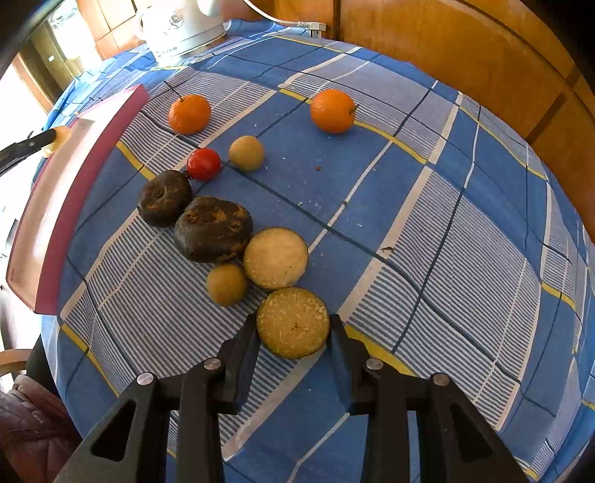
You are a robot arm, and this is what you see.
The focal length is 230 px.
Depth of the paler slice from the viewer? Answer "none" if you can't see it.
I'd say 0.117 m.
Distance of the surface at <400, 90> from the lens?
Close to 0.193 m.
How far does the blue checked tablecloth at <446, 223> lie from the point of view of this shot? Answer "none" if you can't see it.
I'd say 0.145 m.
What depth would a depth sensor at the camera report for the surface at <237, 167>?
About 0.156 m.
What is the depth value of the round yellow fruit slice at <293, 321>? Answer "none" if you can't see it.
Its depth is about 0.102 m.
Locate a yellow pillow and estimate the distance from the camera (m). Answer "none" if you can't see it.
none
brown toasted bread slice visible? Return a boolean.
false
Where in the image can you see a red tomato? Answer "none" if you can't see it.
<203, 164>
